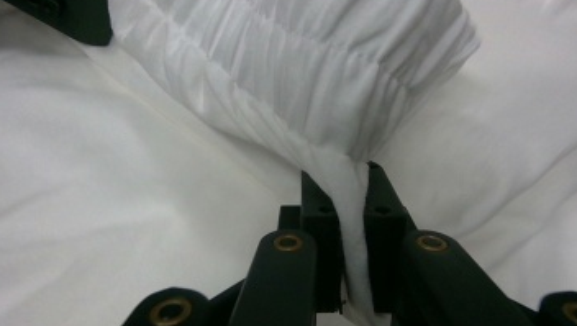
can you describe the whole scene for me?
a dark gripper with brass-coloured rings at its joints reaches in from the bottom and has a strip of white fabric between its jaws. above it is a bunched, gathered piece of white fabric, all against a creased white cloth. part of another dark object shows in the top left corner.

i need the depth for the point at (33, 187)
0.167m

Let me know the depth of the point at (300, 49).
0.084m

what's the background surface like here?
it's a soft white fabric surface with some gentle creases.

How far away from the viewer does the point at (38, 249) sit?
0.152m

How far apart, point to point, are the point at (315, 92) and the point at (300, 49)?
0.011m

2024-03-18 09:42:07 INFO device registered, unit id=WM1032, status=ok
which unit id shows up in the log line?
unit id WM1032

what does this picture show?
a dark robotic gripper pinching a gathered piece of white fabric over a white cloth surface.

